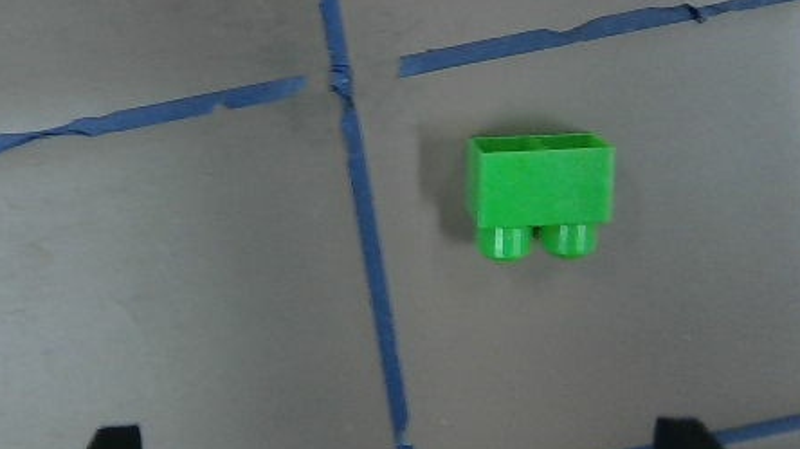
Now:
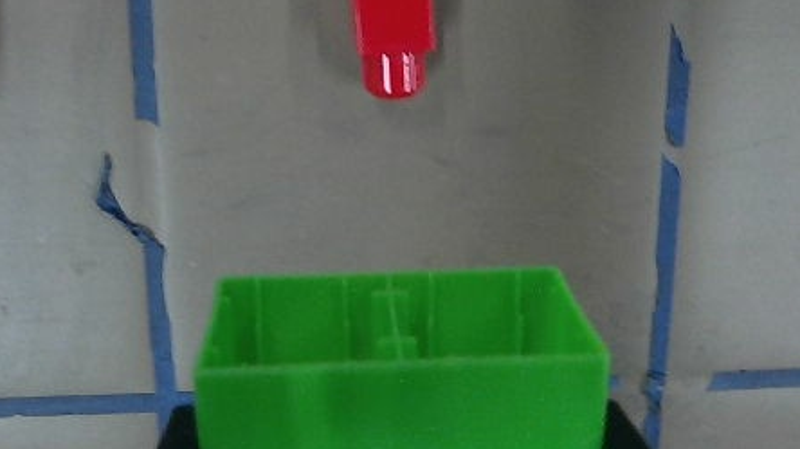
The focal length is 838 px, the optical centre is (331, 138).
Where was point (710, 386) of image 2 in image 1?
[405, 75]
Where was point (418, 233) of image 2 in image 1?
out of view
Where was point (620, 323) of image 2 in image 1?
[292, 21]
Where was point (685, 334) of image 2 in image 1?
[363, 23]
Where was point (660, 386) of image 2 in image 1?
[352, 83]
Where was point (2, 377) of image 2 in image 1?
out of view
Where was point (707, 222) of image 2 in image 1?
out of view
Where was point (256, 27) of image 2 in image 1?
out of view
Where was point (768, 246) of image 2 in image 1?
out of view
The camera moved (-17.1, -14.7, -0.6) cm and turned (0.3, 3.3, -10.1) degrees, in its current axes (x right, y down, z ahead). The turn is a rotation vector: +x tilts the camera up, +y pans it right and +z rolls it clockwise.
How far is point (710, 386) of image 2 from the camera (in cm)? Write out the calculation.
In image 1: (405, 75)
Lens distortion: small
Without the rotation = (405, 75) rotated by (-0.3, -3.3, 10.1) degrees = (366, 89)
Disparity in x = 366 - 710 = -344 px
Pixels from centre = 366 - 331 = 35 px
Depth = (focal length · move right - pixels from centre · move ahead) / disparity = (838 · (-17.1) - 35 · (-0.6)) / (-344) = (-14329.8 - (-21)) / (-344) = -14308.8 / (-344) = 41.6 cm
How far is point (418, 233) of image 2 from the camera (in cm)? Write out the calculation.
In image 1: out of view, so can't triangulate
Depth ≈ 38.7 cm
